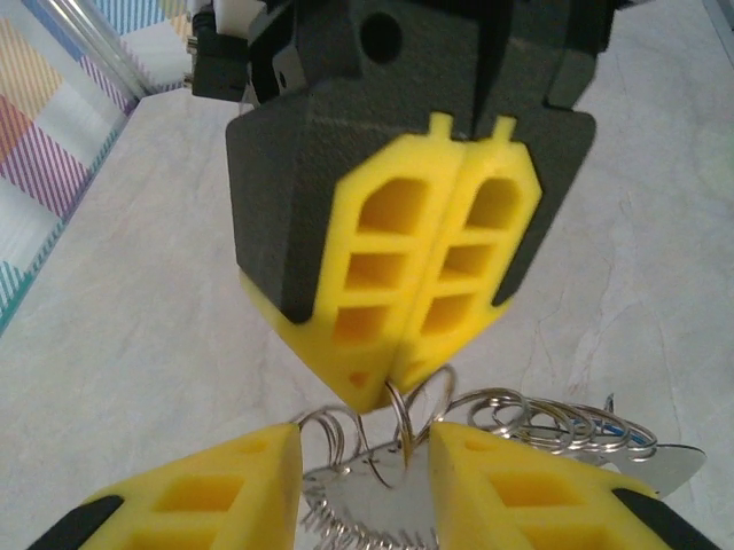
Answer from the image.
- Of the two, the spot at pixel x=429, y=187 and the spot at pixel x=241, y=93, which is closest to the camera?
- the spot at pixel x=429, y=187
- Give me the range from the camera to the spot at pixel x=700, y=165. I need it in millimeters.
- roughly 321 mm
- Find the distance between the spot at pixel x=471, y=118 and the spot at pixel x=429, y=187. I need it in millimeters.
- roughly 12 mm
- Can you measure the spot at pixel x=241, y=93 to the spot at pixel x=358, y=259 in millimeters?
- roughly 96 mm
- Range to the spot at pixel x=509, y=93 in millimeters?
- roughly 64 mm
